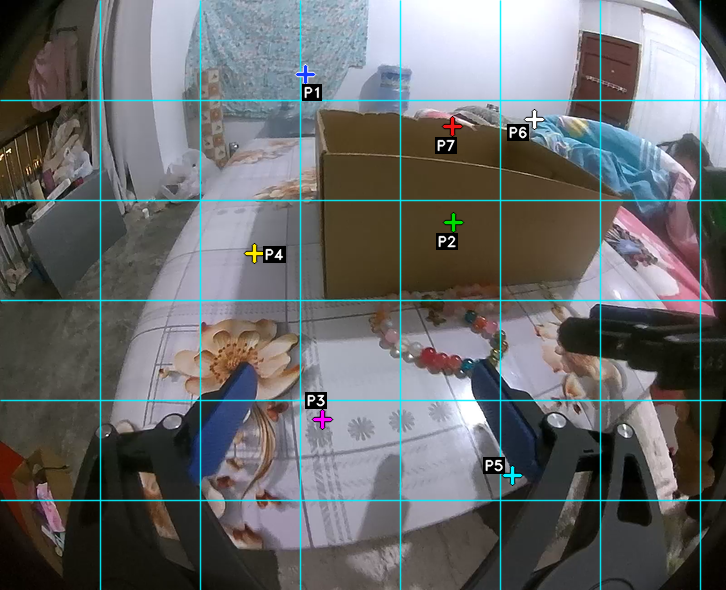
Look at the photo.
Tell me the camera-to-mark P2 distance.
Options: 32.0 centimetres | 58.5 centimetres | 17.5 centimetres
17.5 centimetres
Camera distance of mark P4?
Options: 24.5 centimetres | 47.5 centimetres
24.5 centimetres
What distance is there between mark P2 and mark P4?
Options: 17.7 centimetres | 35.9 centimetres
17.7 centimetres
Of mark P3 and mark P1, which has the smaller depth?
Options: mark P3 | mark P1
mark P3
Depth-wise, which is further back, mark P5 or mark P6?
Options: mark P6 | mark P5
mark P6
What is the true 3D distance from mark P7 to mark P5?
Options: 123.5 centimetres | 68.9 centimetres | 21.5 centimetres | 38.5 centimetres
38.5 centimetres
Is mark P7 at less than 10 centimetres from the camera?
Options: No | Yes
No
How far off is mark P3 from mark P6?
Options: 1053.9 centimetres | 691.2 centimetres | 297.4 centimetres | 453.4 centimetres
297.4 centimetres
